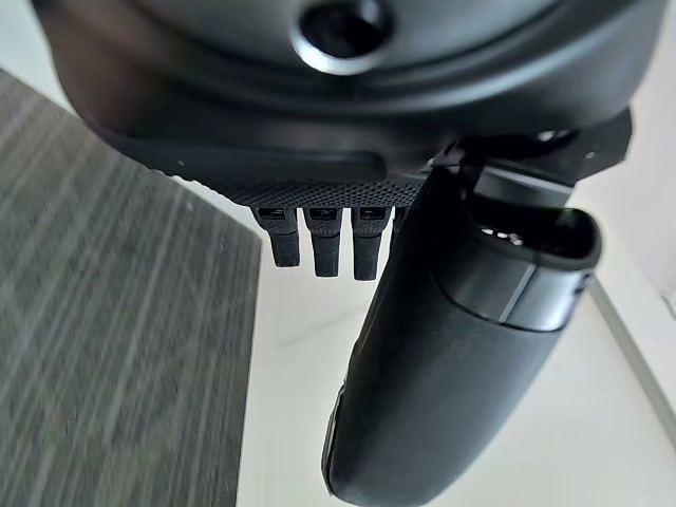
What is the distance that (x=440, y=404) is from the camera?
71 millimetres

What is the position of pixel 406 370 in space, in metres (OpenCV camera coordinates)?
(0.012, 0.023, 0.071)

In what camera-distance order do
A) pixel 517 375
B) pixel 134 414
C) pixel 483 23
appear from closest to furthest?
pixel 483 23, pixel 517 375, pixel 134 414

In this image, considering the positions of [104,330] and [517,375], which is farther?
[104,330]

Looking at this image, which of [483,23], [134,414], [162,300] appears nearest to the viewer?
[483,23]

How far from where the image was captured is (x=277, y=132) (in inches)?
2.16

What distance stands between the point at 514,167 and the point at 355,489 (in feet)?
0.30

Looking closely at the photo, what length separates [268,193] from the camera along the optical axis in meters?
0.10

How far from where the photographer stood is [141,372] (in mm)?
634

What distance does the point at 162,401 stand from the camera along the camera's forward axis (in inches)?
25.31

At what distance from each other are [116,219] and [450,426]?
0.86 meters

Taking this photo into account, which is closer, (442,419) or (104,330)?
(442,419)

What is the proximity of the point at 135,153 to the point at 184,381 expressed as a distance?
2.495 feet

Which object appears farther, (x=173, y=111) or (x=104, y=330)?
(x=104, y=330)

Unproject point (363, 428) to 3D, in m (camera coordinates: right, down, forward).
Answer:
(0.003, 0.042, 0.083)

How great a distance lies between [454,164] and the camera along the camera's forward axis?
0.06 meters

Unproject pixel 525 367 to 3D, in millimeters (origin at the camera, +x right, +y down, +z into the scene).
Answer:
(34, 20, 64)

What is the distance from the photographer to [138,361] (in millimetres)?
638

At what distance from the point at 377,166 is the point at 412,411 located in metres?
0.06

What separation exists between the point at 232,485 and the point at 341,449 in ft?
2.52

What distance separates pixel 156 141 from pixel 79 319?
0.71 meters

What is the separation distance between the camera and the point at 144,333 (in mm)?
669

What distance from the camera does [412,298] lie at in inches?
2.54
